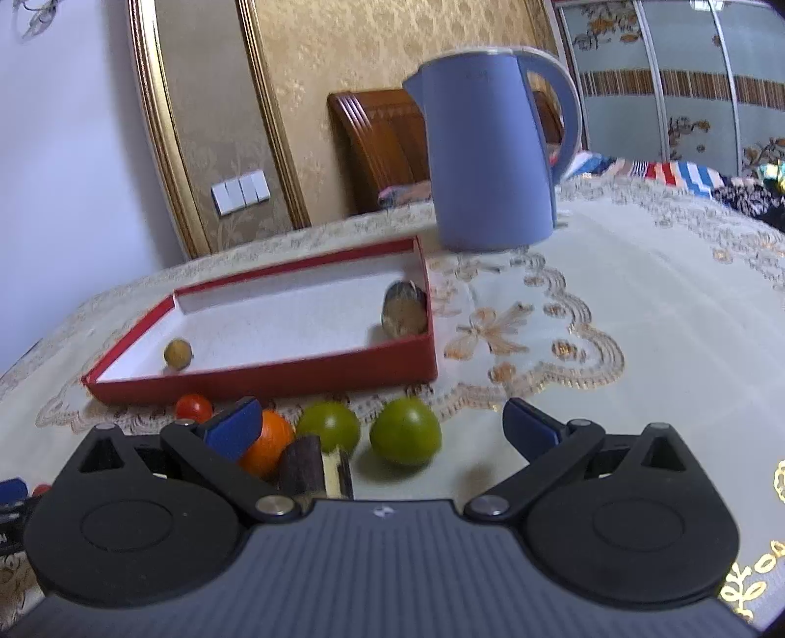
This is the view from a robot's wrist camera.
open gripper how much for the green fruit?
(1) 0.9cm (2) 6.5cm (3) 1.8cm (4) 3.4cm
4
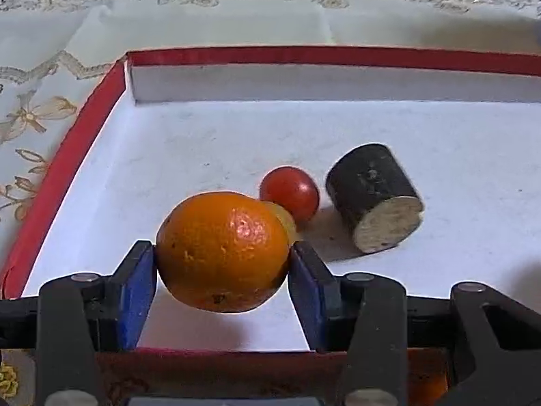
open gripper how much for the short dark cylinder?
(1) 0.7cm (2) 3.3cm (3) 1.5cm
2
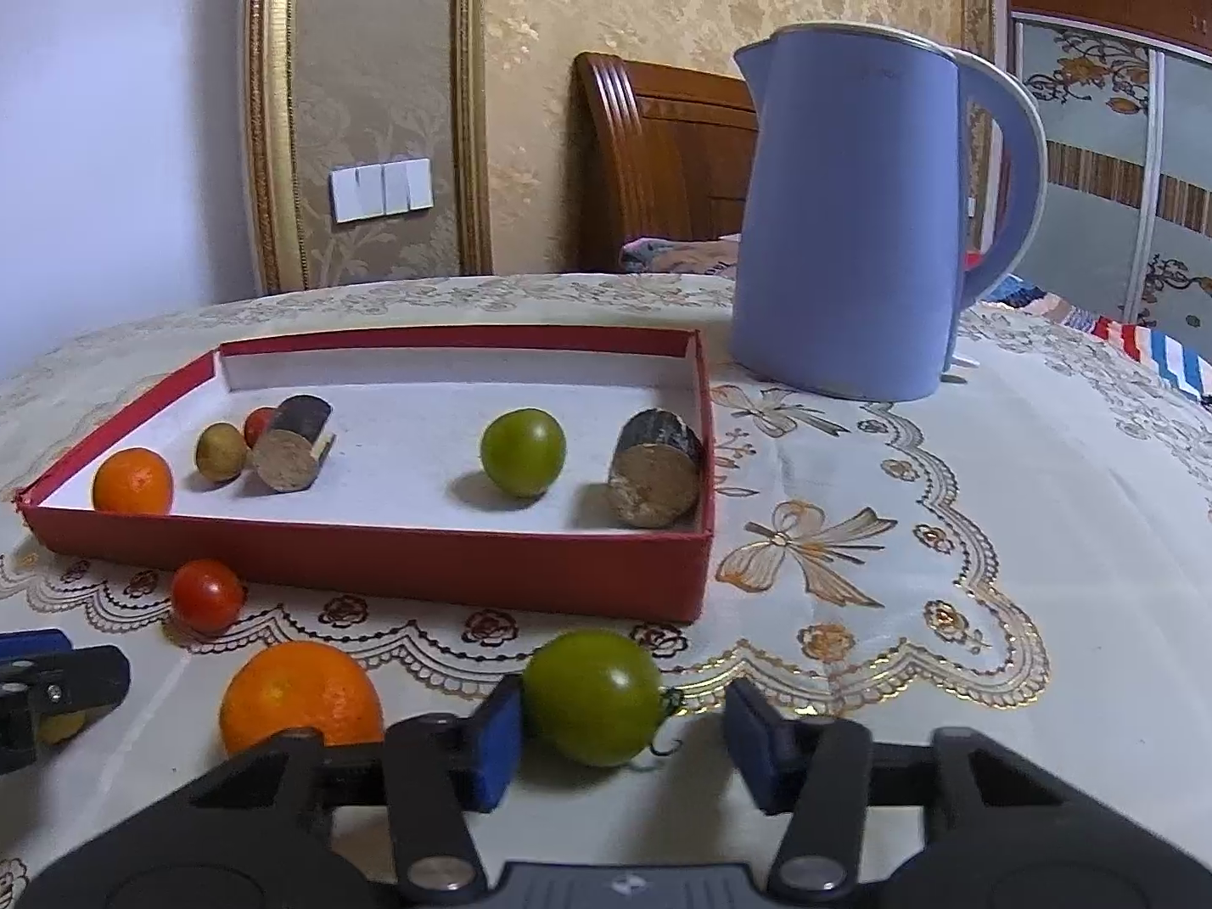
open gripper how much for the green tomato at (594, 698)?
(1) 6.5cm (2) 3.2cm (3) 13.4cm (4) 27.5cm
2
